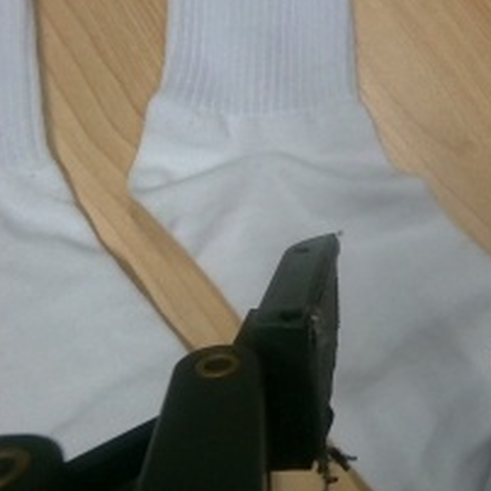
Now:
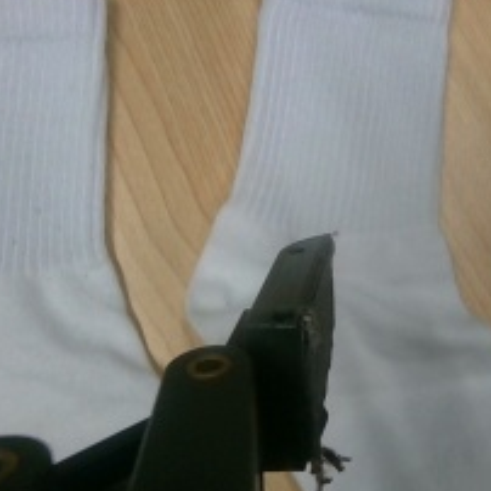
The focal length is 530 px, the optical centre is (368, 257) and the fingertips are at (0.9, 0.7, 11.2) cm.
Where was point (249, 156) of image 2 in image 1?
[173, 53]
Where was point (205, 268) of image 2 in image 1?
[144, 156]
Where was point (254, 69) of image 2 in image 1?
out of view
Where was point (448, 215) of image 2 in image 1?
[366, 88]
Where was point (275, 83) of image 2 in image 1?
out of view
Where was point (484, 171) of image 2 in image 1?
[397, 49]
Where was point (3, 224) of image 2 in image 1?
out of view
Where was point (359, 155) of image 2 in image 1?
[277, 42]
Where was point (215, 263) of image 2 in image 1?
[152, 150]
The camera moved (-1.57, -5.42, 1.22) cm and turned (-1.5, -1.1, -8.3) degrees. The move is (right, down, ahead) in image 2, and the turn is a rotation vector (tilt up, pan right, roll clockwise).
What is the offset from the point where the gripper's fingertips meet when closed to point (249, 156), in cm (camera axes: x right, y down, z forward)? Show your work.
Same point in image 1: (173, 53)
Lens distortion: small
Corrected for the turn = (173, 53) rotated by (1.5, 1.1, 8.3) degrees = (215, 13)
Shift in y = 13 - 156 = -143 px
Pixels from centre = 13 - 257 = -244 px
Depth = (focal length · move down - pixels from centre · move ahead) / shift = (530 · (-5.42) - (-244) · 1.22) / (-143) = (-2872.6 - (-297.68)) / (-143) = -2574.92 / (-143) = 18.0 cm
Right of the camera = (x - centre x) · depth / focal length = (249 - 368) · 18.0 / 530 = -4.0 cm
Down from the camera = (y - centre y) · depth / focal length = (156 - 257) · 18.0 / 530 = -3.4 cm
Offset = (right, down, depth) - fingertips = (-4.0, -3.4, 18.0) - (0.9, 0.7, 11.2) = (-4.9, -4.1, 6.8) cm
Between the fingers? no
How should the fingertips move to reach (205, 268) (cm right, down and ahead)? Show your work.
Same point in image 1: (144, 156)
Lens distortion: small
Corrected for the turn = (144, 156) rotated by (1.5, 1.1, 8.3) degrees = (172, 112)
Shift in y = 112 - 268 = -156 px
Pixels from centre = 112 - 257 = -145 px
Depth = (focal length · move down - pixels from centre · move ahead) / shift = (530 · (-5.42) - (-145) · 1.22) / (-156) = (-2872.6 - (-176.9)) / (-156) = -2695.7 / (-156) = 17.3 cm
Right of the camera = (x - centre x) · depth / focal length = (205 - 368) · 17.3 / 530 = -5.3 cm
Down from the camera = (y - centre y) · depth / focal length = (268 - 257) · 17.3 / 530 = 0.4 cm
Offset = (right, down, depth) - fingertips = (-5.3, 0.4, 17.3) - (0.9, 0.7, 11.2) = (-6.2, -0.3, 6.1) cm
Between the fingers? no
